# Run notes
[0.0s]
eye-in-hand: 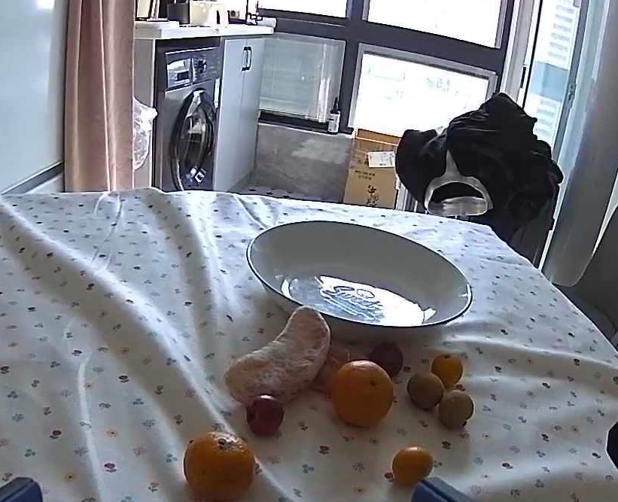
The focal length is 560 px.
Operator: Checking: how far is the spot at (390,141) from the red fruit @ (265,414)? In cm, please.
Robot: 267.0 cm
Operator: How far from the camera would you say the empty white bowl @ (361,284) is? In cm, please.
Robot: 55.8 cm
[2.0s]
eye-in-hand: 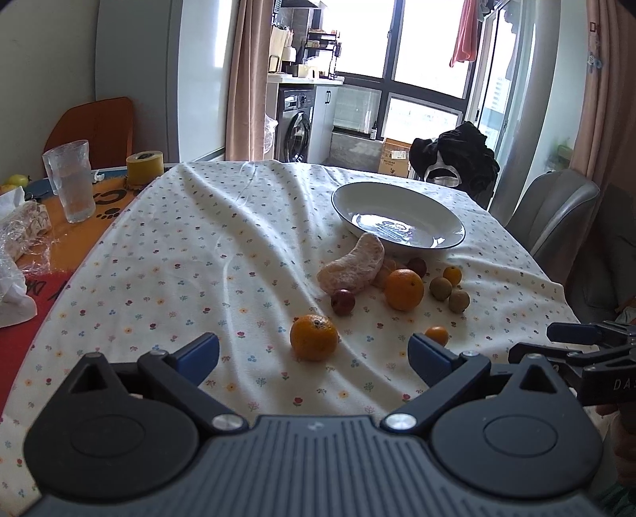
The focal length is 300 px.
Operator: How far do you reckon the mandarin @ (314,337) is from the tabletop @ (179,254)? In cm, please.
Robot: 20.6 cm
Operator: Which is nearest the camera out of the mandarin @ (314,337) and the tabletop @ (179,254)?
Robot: the mandarin
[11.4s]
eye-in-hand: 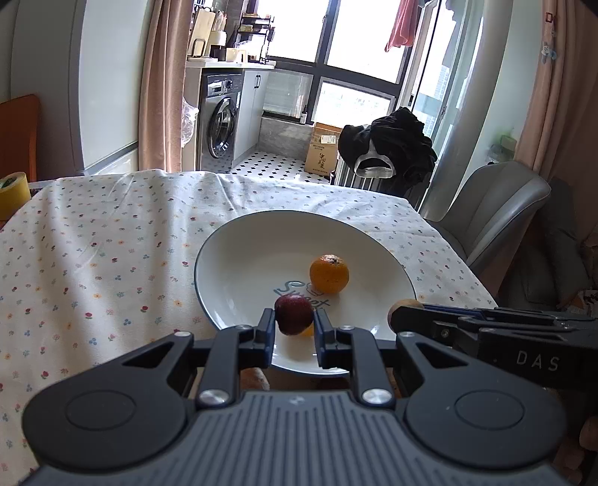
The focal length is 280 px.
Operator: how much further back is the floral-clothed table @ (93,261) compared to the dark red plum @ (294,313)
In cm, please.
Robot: 11.4 cm
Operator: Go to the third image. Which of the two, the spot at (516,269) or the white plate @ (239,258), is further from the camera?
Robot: the spot at (516,269)
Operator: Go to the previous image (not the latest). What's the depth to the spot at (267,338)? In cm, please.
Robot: 26.0 cm
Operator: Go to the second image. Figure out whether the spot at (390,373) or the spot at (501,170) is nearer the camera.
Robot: the spot at (390,373)
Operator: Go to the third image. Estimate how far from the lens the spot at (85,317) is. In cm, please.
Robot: 18.4 cm
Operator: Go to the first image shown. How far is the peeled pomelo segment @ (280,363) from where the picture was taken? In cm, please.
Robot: 38.2 cm
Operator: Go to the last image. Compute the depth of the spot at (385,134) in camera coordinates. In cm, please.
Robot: 109.7 cm
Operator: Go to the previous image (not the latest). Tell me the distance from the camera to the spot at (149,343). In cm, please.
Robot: 23.3 cm
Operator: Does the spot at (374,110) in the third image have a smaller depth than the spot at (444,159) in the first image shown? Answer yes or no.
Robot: no
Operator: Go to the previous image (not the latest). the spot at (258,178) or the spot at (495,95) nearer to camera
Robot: the spot at (258,178)
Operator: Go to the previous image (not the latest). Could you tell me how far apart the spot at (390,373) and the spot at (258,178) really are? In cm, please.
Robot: 45.2 cm
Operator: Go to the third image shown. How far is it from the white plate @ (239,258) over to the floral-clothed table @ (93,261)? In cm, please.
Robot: 17.0 cm
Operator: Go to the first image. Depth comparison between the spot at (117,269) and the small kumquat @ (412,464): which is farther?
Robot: the spot at (117,269)
